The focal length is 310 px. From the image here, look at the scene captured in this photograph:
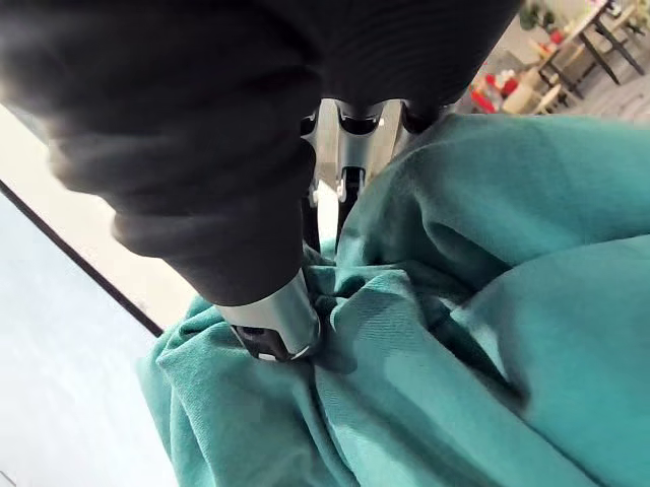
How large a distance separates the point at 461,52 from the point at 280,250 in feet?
0.186

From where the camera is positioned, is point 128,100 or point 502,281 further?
point 502,281

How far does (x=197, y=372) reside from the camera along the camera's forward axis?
0.081m

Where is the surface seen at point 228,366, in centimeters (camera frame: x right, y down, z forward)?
(-2.4, 3.0, 8.2)

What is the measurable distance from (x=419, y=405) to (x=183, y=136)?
0.238ft

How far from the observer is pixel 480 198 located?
71mm

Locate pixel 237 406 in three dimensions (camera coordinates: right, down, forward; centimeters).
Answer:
(-2.1, 4.1, 8.1)

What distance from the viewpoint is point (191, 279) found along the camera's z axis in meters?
0.062

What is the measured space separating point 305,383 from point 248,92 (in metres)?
0.070

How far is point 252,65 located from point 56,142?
0.094 feet

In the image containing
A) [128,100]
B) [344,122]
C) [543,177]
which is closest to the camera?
[128,100]

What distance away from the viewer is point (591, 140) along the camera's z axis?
0.213ft

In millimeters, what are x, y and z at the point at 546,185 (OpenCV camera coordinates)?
(51, -15, 68)

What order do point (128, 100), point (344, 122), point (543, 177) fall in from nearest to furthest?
point (128, 100), point (543, 177), point (344, 122)

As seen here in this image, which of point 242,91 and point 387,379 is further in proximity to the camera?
point 387,379

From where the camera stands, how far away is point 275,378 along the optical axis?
3.22 inches

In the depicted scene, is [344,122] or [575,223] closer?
[575,223]

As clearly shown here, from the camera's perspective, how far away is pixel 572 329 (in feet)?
0.197

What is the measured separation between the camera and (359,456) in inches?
2.93

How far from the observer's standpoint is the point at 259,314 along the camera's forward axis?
7.1 cm

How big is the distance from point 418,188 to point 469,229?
16mm

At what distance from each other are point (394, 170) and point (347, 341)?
0.161 ft

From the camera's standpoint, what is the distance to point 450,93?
0.081 metres
